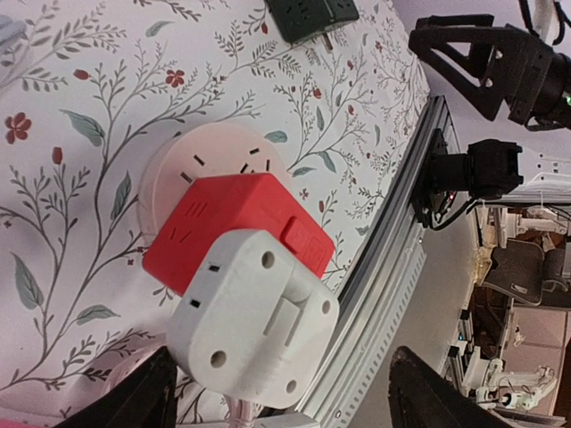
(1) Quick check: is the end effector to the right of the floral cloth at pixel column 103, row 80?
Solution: Yes.
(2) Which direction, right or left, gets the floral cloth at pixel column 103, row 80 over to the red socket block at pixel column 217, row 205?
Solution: right
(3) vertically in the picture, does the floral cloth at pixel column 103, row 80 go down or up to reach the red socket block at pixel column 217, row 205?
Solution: down
